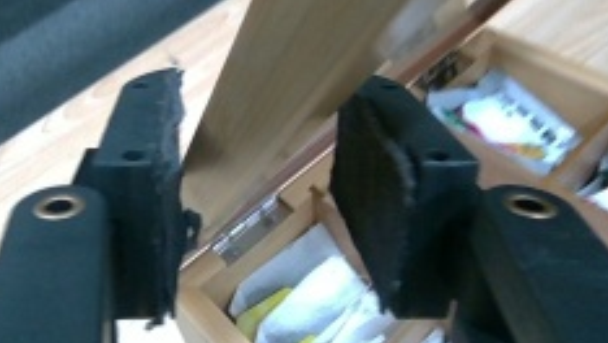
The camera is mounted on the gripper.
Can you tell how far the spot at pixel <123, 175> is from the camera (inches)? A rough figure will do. 3 inches
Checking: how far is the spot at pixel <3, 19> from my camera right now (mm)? 1663 millimetres
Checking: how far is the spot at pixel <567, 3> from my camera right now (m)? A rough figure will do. 0.46 metres
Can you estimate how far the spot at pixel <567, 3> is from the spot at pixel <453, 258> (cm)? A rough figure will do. 43 centimetres
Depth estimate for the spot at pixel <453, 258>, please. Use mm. 88 millimetres
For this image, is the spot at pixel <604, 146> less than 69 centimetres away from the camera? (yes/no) yes
